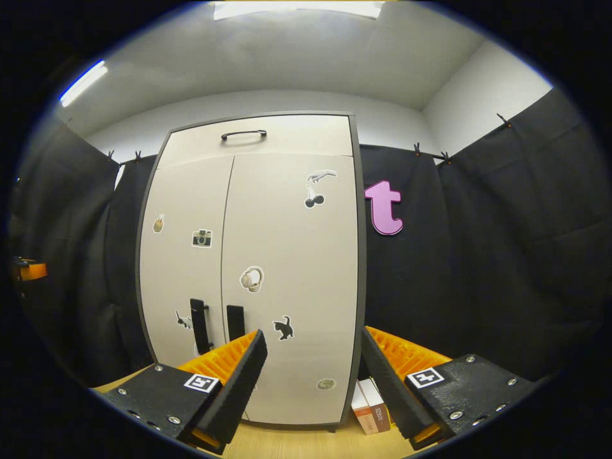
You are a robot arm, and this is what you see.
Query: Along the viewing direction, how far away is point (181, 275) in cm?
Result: 37.6 cm.
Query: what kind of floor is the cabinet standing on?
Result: it's standing on a light, wood-look floor.
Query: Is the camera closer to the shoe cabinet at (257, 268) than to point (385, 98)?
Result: Yes.
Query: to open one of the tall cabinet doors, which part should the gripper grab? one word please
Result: handle
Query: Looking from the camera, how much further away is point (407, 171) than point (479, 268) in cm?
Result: 29.4 cm.
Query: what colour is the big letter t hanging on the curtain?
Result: the letter t is pinkish purple.
